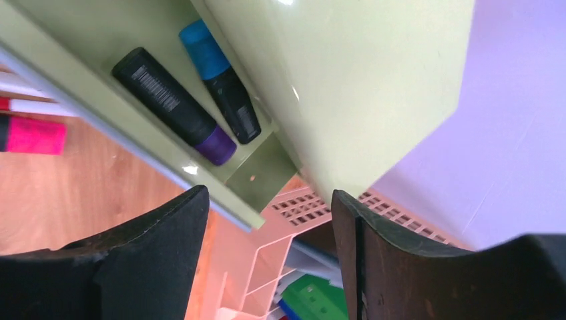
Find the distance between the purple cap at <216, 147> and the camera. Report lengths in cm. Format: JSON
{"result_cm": 22.0}
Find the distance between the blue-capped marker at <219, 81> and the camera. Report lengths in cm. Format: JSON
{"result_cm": 20.1}
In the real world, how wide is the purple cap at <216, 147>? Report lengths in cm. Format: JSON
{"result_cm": 2.4}
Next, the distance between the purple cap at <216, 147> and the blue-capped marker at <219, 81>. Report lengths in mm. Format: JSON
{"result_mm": 50}
